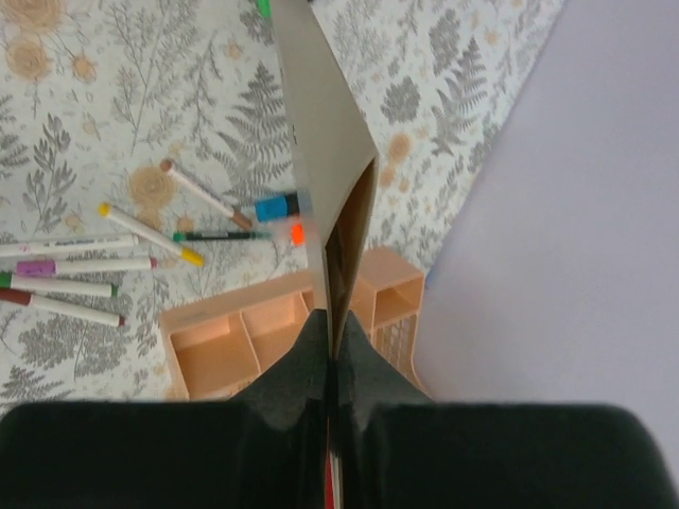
Give me the difference in range between the spot at pixel [373, 259] and the spot at pixel [288, 138], the first being farther.
Answer:
roughly 127 millimetres
The spot at pixel [203, 243] — depth?
Answer:
roughly 509 millimetres
What depth does the camera see the spot at pixel [623, 217] at?
Answer:
roughly 562 millimetres
The spot at pixel [12, 260]: less than 1000 millimetres from camera?
Answer:
yes
distance from camera to the spot at pixel [518, 251]?
Answer:
roughly 660 millimetres
How far does the spot at pixel [646, 49] lie from the point of view of this shot?
Answer:
roughly 571 millimetres
